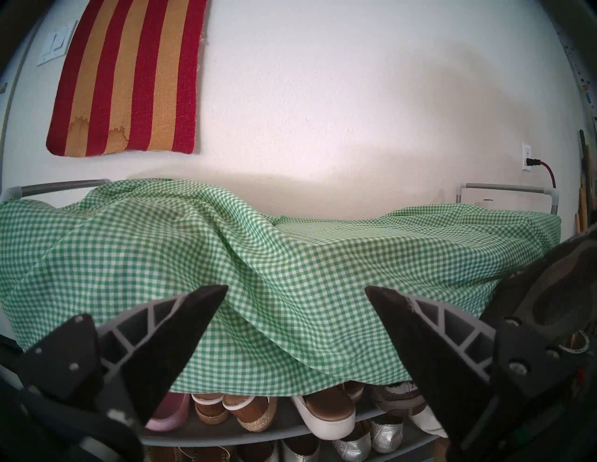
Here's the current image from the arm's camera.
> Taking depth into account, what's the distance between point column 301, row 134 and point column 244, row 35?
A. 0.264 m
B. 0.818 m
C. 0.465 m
A
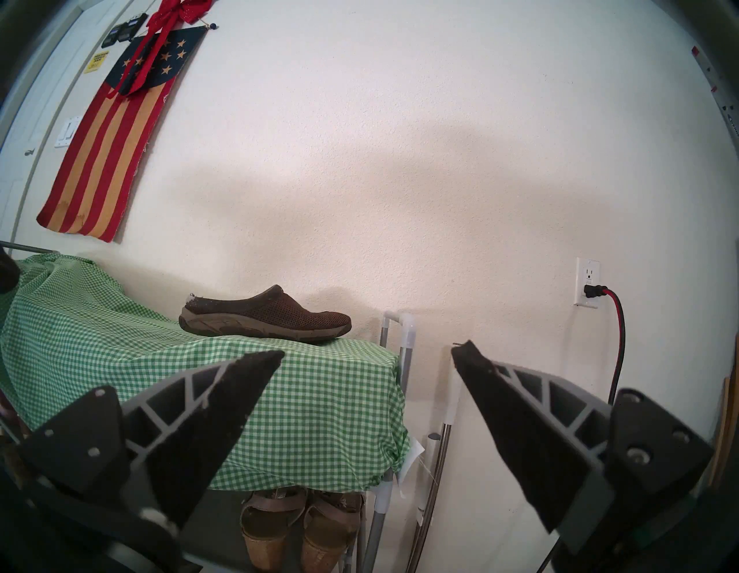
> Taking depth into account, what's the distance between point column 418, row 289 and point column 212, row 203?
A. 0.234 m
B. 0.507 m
B
